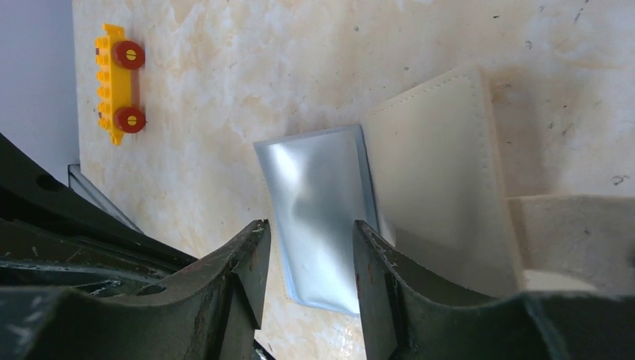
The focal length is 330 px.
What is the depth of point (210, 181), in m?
0.27
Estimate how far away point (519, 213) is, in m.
0.12
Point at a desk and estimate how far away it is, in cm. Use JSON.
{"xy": [225, 75], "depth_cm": 24.0}
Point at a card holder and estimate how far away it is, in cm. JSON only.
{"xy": [397, 202], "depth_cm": 15.4}
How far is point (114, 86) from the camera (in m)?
0.32
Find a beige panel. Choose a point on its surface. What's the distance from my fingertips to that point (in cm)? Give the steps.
Where the fingertips would meet: at (309, 227), depth: about 14.9 cm
Beige panel: at (449, 165), depth: about 13.7 cm
Forward = object depth - fingertip depth = 13.7 - 14.9 = -1.2 cm
Right of the fingertips: about 6.0 cm
Down from the fingertips: about -2.8 cm
Straight-line distance = sqrt(forward^2 + right^2 + down^2) = sqrt((-1.2)^2 + 6.0^2 + (-2.8)^2) = 6.7 cm
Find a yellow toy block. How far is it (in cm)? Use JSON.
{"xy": [120, 82], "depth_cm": 32.6}
